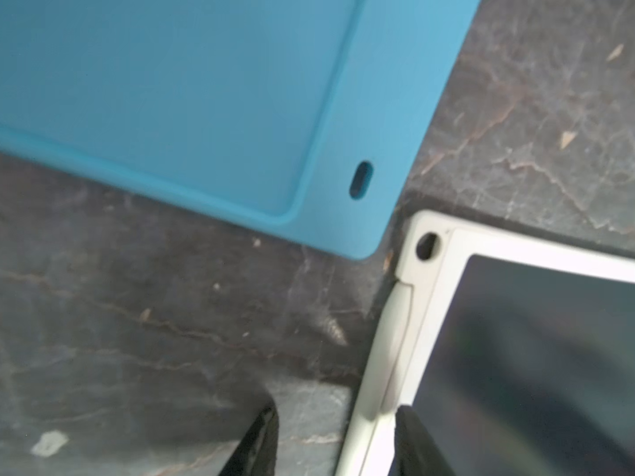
Operator: Would you say the tablet near <561, 357> is left or right of the gripper?
Robot: right
Operator: What's the along-axis gap between the gripper tips and the tablet near <561, 357>, in centimetres? A rough figure will do.
Robot: 3
